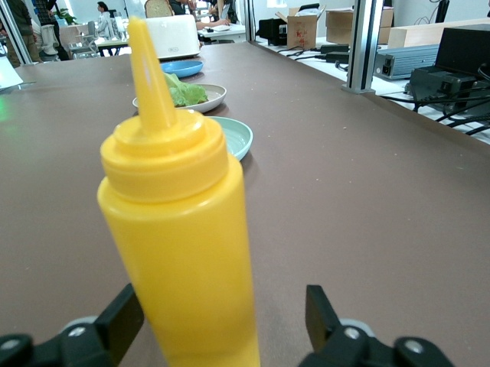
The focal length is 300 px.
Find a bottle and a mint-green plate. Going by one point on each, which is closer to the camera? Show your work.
Bottle: pixel (181, 229), depth: about 8.4 cm
Mint-green plate: pixel (233, 137), depth: about 44.3 cm
Depths: 8.4 < 44.3
Answer: bottle
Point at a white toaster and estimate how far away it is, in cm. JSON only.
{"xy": [174, 36], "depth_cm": 123.0}
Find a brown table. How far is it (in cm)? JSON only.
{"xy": [344, 183], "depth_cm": 34.0}
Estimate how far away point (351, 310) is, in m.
0.202
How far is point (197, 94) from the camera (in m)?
0.586
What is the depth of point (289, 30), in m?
1.287
